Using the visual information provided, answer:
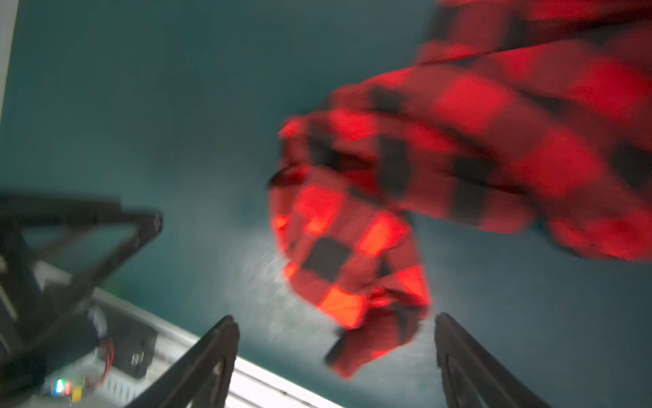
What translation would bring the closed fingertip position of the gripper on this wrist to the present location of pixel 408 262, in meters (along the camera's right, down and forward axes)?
(0.081, 0.010, 0.136)

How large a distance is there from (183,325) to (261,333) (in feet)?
0.384

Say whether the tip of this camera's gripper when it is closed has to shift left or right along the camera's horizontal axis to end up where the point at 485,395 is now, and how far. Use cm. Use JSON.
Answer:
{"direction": "right", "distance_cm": 4.9}

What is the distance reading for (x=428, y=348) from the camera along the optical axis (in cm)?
24.6

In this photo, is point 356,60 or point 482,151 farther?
point 356,60

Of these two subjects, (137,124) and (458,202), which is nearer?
(458,202)

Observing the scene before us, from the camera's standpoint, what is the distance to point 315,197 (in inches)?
7.91

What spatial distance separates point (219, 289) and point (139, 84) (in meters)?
0.290

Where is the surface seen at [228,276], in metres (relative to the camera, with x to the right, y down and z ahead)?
(-0.131, 0.095, 0.296)

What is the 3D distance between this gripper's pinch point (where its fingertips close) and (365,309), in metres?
0.144

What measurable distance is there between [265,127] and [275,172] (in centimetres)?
5.4

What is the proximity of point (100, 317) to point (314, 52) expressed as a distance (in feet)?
1.428

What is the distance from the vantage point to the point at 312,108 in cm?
26.8

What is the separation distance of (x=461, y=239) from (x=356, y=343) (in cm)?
14.5

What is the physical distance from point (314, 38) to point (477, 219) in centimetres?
25.2

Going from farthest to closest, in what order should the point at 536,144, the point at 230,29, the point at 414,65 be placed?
the point at 230,29 → the point at 414,65 → the point at 536,144

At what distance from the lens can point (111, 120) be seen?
33.2 centimetres

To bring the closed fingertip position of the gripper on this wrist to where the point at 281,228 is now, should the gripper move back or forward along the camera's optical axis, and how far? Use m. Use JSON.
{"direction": "forward", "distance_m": 0.144}

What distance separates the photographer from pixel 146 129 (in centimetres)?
32.0

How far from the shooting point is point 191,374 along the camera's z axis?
62 mm

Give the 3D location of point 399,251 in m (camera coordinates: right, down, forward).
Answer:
(0.070, 0.049, 0.229)

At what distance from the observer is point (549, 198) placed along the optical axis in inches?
7.40

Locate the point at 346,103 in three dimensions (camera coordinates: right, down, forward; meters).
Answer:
(0.018, -0.093, 0.237)

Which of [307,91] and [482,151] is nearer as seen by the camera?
[482,151]

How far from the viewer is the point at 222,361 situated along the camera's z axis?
74 millimetres

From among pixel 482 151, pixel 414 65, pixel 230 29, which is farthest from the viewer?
pixel 230 29

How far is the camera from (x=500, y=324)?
231 millimetres
